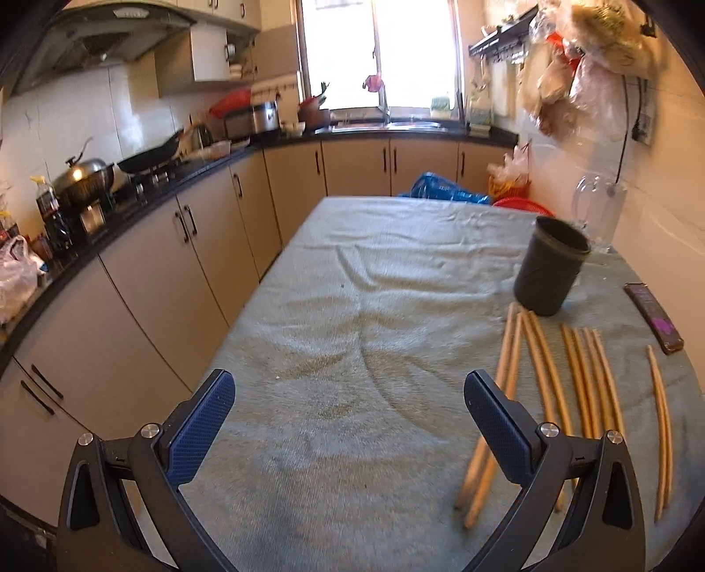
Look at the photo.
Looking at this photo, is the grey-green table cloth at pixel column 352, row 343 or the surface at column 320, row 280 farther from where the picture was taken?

surface at column 320, row 280

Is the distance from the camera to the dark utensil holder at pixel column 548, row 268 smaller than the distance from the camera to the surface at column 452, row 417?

nope

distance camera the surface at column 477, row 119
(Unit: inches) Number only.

54.1

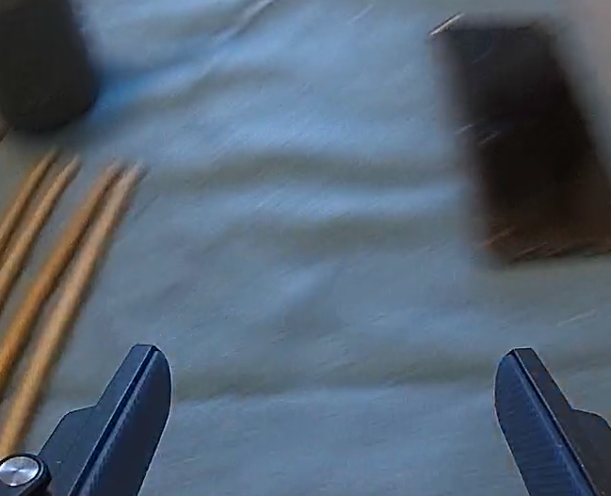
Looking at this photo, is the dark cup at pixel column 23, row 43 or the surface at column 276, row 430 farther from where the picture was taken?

dark cup at pixel column 23, row 43

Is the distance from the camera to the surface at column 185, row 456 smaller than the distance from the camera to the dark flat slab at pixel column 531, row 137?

yep

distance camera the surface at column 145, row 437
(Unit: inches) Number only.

4.0

